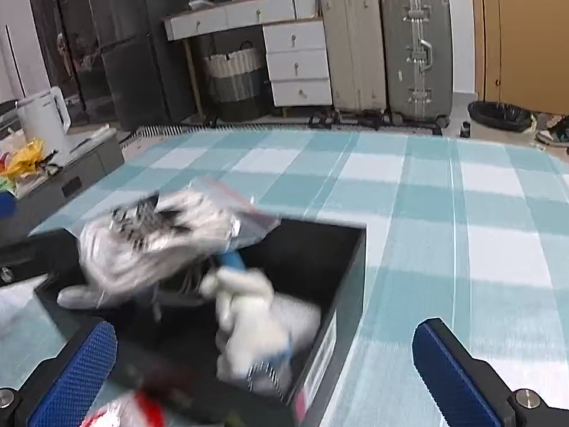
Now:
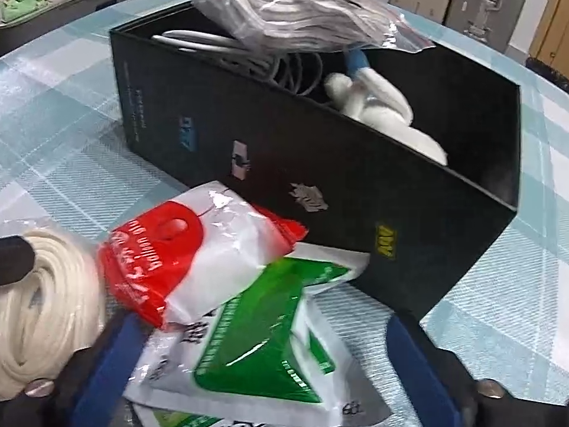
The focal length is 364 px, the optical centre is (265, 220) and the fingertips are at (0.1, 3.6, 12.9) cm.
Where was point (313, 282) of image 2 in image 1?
out of view
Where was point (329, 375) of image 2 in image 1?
out of view
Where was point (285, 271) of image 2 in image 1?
out of view
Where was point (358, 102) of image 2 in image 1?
[225, 297]
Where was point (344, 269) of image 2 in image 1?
out of view
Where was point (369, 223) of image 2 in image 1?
[221, 410]
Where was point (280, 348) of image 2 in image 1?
out of view
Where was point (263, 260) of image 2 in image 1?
out of view
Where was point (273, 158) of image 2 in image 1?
[151, 376]
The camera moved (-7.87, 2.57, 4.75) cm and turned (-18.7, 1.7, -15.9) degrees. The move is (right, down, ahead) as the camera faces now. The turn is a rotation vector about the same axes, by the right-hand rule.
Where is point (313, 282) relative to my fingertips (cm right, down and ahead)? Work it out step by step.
In image 1: out of view, so can't triangulate
Depth ≈ 11.7 cm
Right of the camera = (x - centre x) * depth / focal length = (313 - 265) * 11.7 / 364 = 1.5 cm
Down from the camera = (y - centre y) * depth / focal length = (282 - 220) * 11.7 / 364 = 2.0 cm
From the fingertips = (right, down, depth) - fingertips = (1.5, 2.0, 11.7) - (0.1, 3.6, 12.9) = (1.4, -1.6, -1.2) cm
Would the fingertips close on that exact spot? no
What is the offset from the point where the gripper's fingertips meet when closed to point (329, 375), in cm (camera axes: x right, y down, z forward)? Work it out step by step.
In image 1: out of view, so can't triangulate
Depth ≈ 11.4 cm
Right of the camera ≈ 2.2 cm
Down from the camera ≈ 5.2 cm
From the fingertips = (right, down, depth) - fingertips = (2.2, 5.2, 11.4) - (0.1, 3.6, 12.9) = (2.1, 1.6, -1.5) cm
Would the fingertips close on that exact spot? maybe
